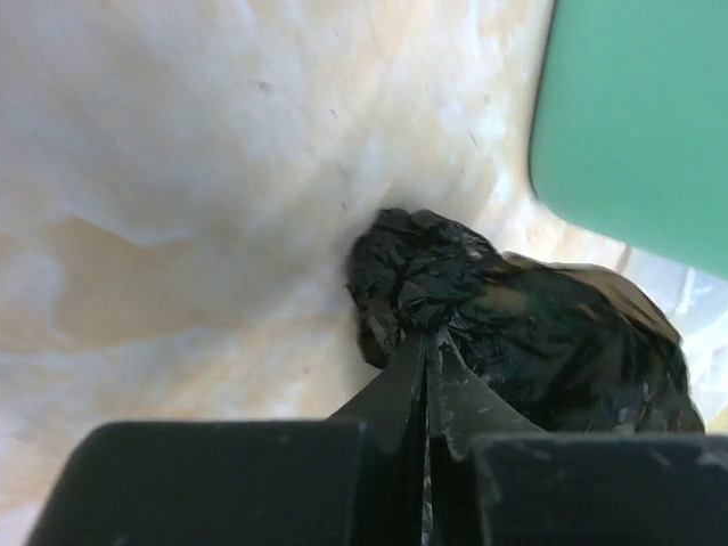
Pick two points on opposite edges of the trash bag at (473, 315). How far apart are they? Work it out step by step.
True size ≈ 11.0 cm
Opposite edges: (346, 274), (688, 386)
Apparent size = sqrt((688 - 346)^2 + (386 - 274)^2) = 360 px
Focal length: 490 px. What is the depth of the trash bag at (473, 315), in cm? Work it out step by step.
Distance = focal length * true size / apparent size = 490 * 11.0 / 360 = 15.0 cm
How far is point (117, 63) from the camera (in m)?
0.10
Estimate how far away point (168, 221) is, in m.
0.11
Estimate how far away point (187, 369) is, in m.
0.13
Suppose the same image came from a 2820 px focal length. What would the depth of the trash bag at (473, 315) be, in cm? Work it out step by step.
Distance = focal length * true size / apparent size = 2820 * 11.0 / 360 = 86.2 cm
